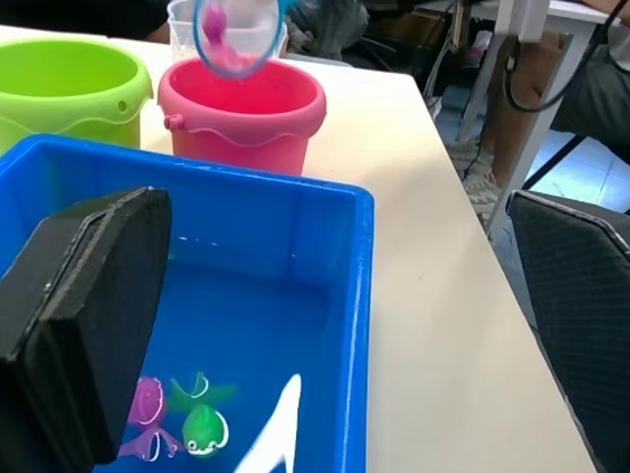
Tell me the distance from the viewpoint to the spot at (592, 357). Answer in meters.

0.073 m.

How far is the spot at (111, 100) from where the picture was taken (meters)?

0.304 m.

camera to the spot at (355, 317) distance pls
Answer in meters.

0.206 m.

Now determine: the spot at (157, 409) or the spot at (261, 281), which is farther from the camera?

The spot at (261, 281).

I wonder if the spot at (213, 125) is further away from the camera than the spot at (502, 282).

No.

